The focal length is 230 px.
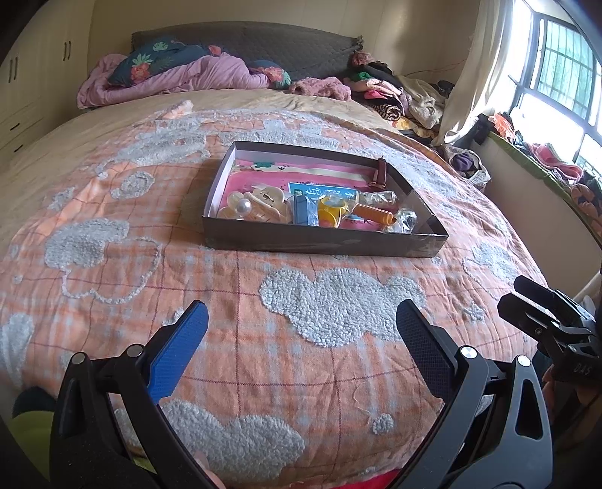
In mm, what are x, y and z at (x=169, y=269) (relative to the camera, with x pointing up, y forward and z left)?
(-29, 197, 127)

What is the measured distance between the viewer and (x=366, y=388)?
15.8 centimetres

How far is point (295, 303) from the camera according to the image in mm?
208

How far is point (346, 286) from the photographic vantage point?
233 mm

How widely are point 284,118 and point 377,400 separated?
29.60 inches

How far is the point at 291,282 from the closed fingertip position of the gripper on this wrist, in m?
0.091

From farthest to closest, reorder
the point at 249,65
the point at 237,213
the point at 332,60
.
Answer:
the point at 332,60 → the point at 249,65 → the point at 237,213

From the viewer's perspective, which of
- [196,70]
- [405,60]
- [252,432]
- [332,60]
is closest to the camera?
[252,432]

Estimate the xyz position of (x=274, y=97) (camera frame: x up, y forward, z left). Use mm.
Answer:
(735, 1036, 131)

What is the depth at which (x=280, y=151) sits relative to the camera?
39.7cm

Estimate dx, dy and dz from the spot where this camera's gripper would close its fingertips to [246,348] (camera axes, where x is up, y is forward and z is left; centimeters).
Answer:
(-5.3, 3.8, 4.3)

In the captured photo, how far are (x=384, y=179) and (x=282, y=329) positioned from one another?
0.981 feet

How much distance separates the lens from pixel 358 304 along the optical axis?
22.1 centimetres

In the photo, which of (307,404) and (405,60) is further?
(405,60)

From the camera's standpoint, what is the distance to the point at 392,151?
64.5cm

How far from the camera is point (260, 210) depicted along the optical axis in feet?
0.798

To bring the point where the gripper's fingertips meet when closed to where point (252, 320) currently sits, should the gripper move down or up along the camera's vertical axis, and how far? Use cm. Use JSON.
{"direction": "down", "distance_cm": 3.4}

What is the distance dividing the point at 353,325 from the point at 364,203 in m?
0.188

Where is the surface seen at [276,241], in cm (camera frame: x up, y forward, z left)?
(-0.2, 23.5, 2.4)

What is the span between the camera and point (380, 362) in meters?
0.176

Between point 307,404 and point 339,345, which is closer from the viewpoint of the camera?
point 307,404

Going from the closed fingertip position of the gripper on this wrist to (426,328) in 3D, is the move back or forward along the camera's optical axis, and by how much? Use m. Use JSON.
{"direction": "back", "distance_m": 0.050}

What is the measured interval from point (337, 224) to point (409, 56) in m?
2.613

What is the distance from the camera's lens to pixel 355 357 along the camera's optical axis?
178mm

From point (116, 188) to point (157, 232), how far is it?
0.542 feet

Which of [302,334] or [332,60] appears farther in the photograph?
[332,60]

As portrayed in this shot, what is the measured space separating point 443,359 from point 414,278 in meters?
0.217
